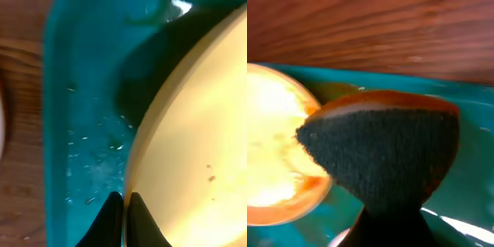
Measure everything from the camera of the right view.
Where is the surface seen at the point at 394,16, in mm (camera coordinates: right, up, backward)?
(23, 101, -208)

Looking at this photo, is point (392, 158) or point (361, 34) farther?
point (361, 34)

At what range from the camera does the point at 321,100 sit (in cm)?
26.1

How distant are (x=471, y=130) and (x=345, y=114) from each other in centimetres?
14.9

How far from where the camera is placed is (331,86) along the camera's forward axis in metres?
0.25

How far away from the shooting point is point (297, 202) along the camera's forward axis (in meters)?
0.27

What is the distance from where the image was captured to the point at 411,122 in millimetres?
68

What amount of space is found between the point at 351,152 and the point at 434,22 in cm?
16.7

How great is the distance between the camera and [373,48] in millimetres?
223

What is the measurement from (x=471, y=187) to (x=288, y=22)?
0.888 ft

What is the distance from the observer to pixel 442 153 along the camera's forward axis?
0.07 metres

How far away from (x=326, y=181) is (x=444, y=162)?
0.21 metres

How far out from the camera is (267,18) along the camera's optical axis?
0.29 metres

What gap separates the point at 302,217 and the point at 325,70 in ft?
0.65

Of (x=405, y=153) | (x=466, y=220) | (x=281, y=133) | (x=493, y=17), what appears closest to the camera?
(x=405, y=153)

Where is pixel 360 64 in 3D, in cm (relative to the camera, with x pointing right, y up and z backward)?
(-1.0, 6.1, -23.3)

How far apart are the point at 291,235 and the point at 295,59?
0.787ft

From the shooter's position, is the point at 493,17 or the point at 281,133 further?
the point at 281,133

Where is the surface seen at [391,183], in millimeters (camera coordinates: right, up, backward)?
(7, -19, -70)

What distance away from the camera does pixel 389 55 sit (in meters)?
0.22

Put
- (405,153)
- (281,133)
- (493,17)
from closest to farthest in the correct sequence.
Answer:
(405,153) < (493,17) < (281,133)

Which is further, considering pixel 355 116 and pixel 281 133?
pixel 281 133

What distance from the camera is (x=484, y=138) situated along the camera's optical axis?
182 mm
